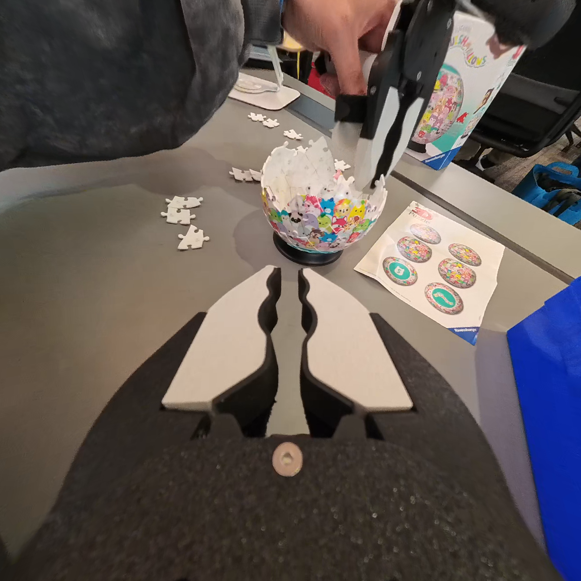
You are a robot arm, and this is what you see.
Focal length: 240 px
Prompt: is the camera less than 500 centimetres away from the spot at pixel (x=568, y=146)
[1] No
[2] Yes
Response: 2

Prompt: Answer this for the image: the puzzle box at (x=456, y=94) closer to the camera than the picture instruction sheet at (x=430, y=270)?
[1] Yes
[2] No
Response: 2

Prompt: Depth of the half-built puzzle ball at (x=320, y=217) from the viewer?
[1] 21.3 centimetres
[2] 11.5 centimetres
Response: 1

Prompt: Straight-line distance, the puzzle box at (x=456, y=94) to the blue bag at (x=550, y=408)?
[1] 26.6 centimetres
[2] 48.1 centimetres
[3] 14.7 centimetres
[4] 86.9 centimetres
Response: 2

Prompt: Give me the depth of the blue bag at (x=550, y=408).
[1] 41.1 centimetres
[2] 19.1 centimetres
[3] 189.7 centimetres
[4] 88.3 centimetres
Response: 2

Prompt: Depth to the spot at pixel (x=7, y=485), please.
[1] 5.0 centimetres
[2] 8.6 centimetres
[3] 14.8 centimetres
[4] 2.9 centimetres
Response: 3

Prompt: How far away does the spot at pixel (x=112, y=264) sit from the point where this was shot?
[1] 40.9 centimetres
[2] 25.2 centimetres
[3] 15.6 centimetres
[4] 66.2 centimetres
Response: 2

